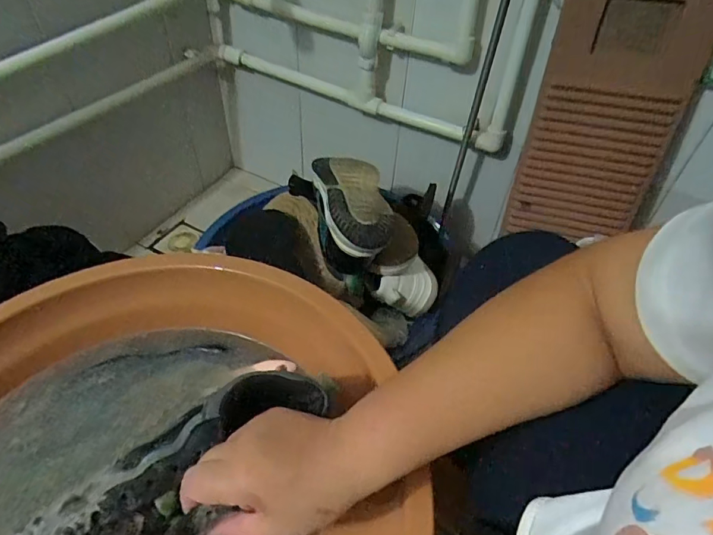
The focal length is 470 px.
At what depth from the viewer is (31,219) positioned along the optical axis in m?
1.183

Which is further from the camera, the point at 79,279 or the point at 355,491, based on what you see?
the point at 79,279

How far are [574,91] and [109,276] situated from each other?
672 millimetres

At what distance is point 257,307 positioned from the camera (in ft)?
1.743

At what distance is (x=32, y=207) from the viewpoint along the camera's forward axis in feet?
3.855

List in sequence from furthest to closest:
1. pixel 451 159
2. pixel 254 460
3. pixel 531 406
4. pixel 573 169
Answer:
1. pixel 451 159
2. pixel 573 169
3. pixel 531 406
4. pixel 254 460

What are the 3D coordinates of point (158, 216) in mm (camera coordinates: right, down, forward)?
(-564, -146, 1324)

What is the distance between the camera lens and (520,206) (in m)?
0.811

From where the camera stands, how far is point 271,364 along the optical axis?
52.9 cm

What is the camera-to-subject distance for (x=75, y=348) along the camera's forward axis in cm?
51.9

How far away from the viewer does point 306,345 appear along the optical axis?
1.666 ft

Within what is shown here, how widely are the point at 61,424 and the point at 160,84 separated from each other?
2.974 feet

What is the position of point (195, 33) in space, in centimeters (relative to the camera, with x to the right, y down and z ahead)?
(-35.8, -52.0, 103.3)

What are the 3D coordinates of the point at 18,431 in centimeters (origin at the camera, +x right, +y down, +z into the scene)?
(-33.5, 16.2, 46.1)

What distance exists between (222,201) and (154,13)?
502 millimetres

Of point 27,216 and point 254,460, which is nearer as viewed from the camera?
point 254,460

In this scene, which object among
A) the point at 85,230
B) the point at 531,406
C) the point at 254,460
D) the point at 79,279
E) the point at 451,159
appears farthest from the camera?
the point at 85,230

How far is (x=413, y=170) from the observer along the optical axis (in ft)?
3.785

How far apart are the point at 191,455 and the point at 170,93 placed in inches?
41.11

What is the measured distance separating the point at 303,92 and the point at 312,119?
8.2 centimetres

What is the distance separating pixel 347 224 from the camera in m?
0.624

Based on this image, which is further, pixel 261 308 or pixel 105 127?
pixel 105 127

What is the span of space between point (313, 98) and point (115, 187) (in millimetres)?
614
